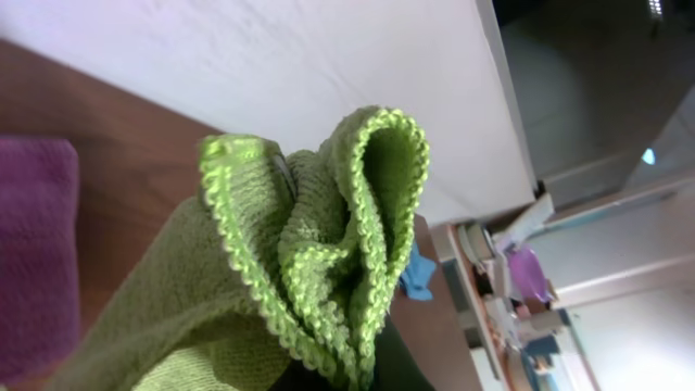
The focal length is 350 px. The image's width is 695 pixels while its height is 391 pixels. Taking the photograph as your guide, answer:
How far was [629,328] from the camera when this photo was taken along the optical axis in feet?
9.08

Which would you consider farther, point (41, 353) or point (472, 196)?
point (472, 196)

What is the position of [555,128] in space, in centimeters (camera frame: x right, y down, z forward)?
(63.7, -20.9, 108.8)

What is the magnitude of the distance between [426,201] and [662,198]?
100.98 inches

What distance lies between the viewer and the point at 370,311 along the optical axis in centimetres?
6.7

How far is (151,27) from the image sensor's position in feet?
1.16

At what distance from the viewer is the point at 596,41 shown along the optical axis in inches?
29.96

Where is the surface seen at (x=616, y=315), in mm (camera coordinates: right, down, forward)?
(2131, 958, 2797)

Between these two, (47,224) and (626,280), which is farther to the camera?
(626,280)

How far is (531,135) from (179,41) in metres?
1.01

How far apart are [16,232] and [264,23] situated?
0.31m

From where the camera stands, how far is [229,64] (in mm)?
425

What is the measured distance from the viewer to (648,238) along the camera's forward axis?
266.3 cm

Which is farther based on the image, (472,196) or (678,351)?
(678,351)

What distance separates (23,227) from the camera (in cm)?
18.7

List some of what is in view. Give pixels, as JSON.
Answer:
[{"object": "green cloth", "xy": [315, 261]}]

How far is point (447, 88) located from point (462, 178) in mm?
483

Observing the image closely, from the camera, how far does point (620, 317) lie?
109.77 inches
